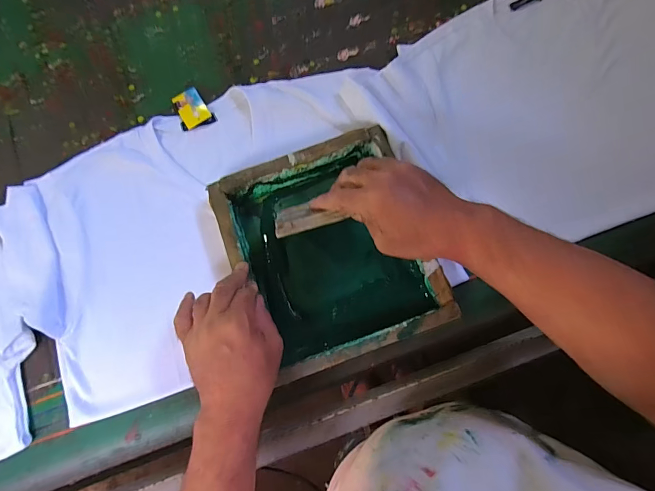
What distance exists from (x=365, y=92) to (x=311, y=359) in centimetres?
35.9

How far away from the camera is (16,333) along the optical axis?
0.473 metres

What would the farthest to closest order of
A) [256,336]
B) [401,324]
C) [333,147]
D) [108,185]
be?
[108,185]
[333,147]
[401,324]
[256,336]

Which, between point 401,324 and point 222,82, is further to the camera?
point 222,82

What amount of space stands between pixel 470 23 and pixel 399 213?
0.388 metres

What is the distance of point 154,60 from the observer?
0.567 m

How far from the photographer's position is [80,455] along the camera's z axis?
0.464 metres

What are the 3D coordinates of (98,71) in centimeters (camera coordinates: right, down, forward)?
(-35.2, -26.8, 56.8)

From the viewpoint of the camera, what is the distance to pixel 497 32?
54.9cm

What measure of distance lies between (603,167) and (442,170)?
0.752 ft

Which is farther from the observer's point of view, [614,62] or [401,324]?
[614,62]

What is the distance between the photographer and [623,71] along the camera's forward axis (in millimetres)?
523

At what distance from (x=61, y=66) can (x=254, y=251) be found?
1.423 ft

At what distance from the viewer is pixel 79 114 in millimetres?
551

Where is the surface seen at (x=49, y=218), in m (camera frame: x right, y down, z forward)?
(-0.385, -0.037, 0.512)

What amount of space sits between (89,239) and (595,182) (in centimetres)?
70.6

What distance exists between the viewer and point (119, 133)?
533mm

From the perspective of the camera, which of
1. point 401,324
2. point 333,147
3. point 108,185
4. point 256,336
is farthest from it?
point 108,185

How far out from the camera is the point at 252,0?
0.584 meters

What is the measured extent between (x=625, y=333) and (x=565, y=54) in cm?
44.3

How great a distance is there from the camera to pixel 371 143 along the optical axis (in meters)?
0.476

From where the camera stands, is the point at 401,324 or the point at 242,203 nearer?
the point at 401,324

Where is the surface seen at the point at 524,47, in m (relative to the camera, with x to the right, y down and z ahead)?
(0.292, -0.294, 0.547)
